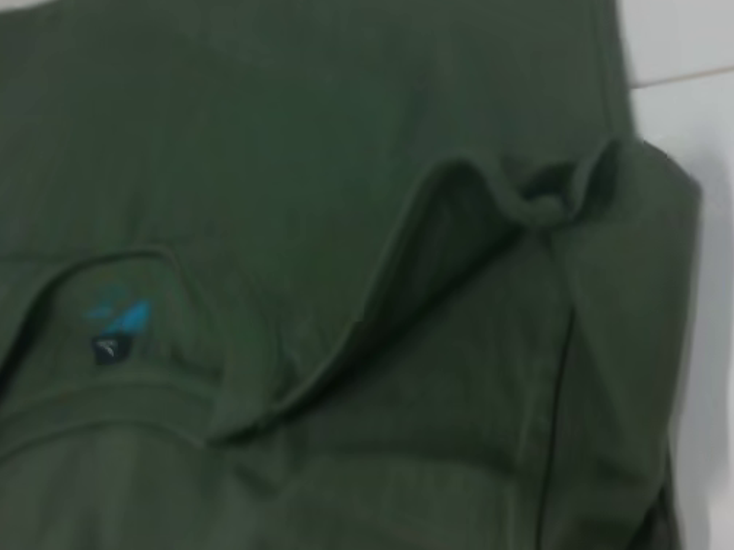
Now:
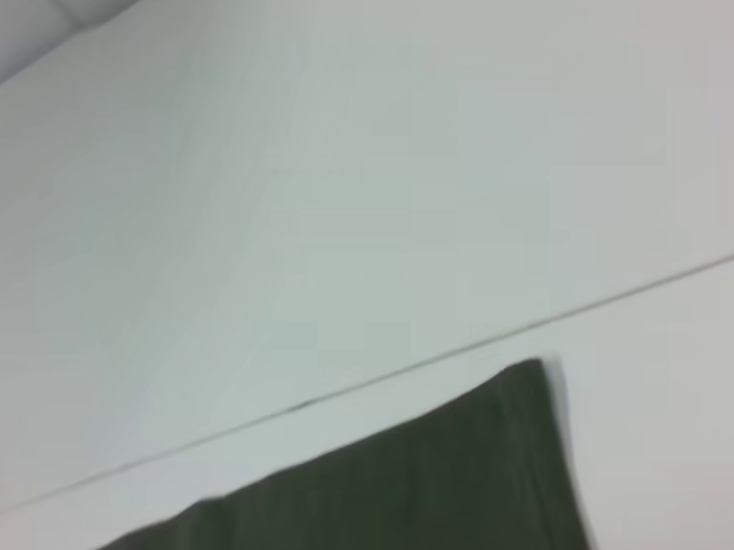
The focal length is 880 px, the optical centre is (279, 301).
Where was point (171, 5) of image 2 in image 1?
out of view
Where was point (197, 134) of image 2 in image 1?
out of view
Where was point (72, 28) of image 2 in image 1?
out of view
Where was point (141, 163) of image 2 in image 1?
out of view
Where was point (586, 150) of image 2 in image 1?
out of view
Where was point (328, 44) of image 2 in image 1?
out of view
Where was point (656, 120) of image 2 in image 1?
out of view
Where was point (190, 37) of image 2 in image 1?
out of view
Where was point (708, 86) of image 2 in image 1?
out of view
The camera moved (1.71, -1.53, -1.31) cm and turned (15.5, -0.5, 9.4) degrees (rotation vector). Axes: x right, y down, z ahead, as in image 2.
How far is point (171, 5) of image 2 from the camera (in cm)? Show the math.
In image 1: out of view, so can't triangulate
Estimated depth ≈ 85.8 cm
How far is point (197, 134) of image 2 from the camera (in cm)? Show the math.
In image 1: out of view, so can't triangulate
Estimated depth ≈ 65.9 cm
